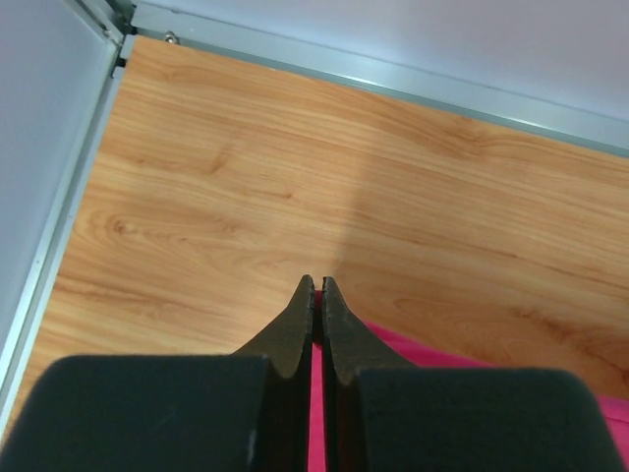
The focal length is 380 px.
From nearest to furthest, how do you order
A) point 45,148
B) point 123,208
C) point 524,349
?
point 524,349, point 123,208, point 45,148

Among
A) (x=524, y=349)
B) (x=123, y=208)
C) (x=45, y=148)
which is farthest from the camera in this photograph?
(x=45, y=148)

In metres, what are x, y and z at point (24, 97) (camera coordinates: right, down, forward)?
(-0.224, -0.106, 0.285)

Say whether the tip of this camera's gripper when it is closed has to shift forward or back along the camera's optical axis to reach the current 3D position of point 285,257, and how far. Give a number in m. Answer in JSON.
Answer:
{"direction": "forward", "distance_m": 0.135}

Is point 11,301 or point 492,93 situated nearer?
point 492,93

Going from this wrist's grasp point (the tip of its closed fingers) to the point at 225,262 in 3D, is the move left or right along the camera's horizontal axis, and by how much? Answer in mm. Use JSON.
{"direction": "left", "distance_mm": 70}

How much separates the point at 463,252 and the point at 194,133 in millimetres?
223

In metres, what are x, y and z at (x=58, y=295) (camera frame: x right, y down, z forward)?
(-0.200, 0.043, 0.289)

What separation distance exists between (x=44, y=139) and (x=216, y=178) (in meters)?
0.154

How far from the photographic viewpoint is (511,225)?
0.279 metres

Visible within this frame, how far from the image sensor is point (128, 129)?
0.299 meters

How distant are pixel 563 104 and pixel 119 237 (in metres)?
0.350

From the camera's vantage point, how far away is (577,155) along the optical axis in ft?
0.922

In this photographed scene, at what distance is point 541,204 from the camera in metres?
0.279

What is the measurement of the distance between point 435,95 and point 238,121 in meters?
0.153

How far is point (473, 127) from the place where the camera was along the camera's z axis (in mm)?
287

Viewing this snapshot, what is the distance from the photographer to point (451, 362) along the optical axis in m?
0.263

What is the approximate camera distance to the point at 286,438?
5.4 cm

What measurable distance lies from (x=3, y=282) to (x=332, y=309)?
327 mm

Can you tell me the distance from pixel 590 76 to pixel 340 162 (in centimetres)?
17.7

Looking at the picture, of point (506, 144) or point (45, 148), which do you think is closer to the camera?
point (506, 144)

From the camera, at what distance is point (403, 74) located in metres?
0.294

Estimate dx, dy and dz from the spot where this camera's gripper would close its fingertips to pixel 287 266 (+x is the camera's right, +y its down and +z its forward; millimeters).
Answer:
(-24, 0, 135)

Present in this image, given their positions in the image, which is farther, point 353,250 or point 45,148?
point 45,148

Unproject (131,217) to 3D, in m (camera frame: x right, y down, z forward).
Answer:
(-0.146, -0.016, 0.292)

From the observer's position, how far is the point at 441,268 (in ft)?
0.914

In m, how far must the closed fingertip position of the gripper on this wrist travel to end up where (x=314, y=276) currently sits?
0.133
